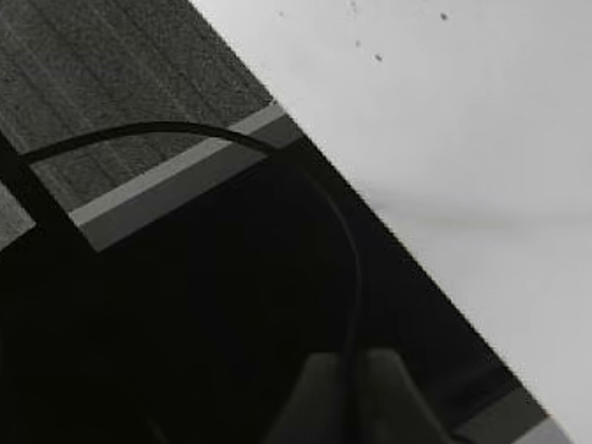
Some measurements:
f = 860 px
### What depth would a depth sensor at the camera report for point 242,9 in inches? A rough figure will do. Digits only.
12

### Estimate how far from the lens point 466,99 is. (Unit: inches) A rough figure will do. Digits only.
10

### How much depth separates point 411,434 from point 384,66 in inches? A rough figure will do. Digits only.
7

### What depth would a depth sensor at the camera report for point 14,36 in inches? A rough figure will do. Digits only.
56

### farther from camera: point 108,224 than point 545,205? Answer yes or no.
Yes

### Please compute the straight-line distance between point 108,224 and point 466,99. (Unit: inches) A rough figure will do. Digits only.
15

